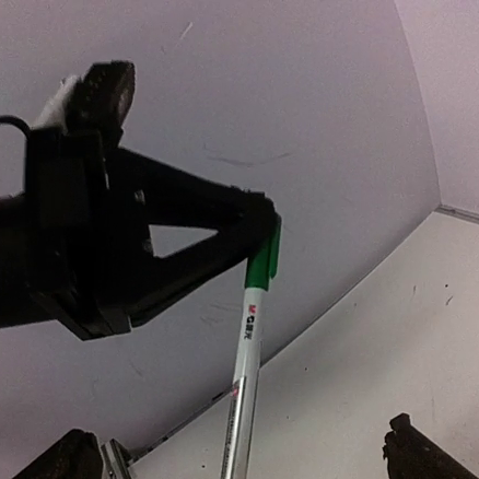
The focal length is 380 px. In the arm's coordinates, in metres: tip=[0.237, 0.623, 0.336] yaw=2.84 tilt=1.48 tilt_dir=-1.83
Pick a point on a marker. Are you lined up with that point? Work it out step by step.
Marker: pixel (263, 263)
Going straight down, the gripper lands: below the image
Offset right in the image: about 0.009 m
Offset up in the image: about 0.089 m
Image right, in the arm's axes = (cos(yaw), sin(yaw)) = (cos(2.84), sin(2.84)) = (-0.955, 0.297)
Image up, in the arm's axes = (-sin(yaw), cos(yaw)) = (-0.297, -0.955)
Move = offset right * image right + offset up * image up = 0.009 * (-0.955, 0.297) + 0.089 * (-0.297, -0.955) = (-0.035, -0.082) m
New position = tip + move = (0.237, 0.623) + (-0.035, -0.082) = (0.202, 0.541) m
Distance to move = sqrt((-0.035)^2 + (-0.082)^2) = 0.089 m
Lined up (within 0.02 m)? 0.089 >= 0.02, so no
